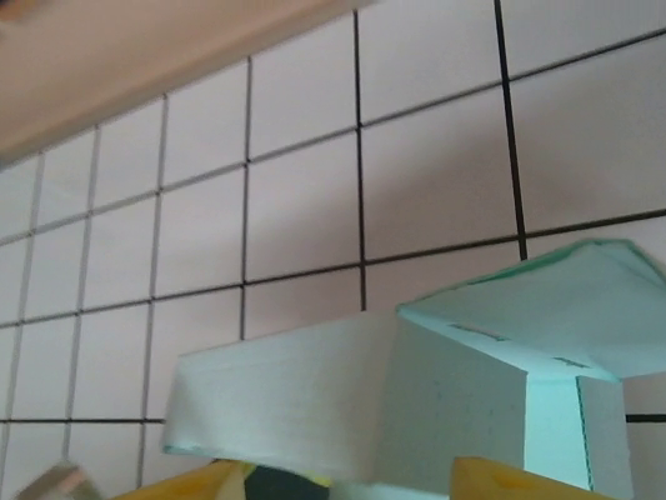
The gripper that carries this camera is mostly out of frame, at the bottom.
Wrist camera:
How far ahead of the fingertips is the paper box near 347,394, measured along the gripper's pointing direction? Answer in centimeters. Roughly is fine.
3 cm
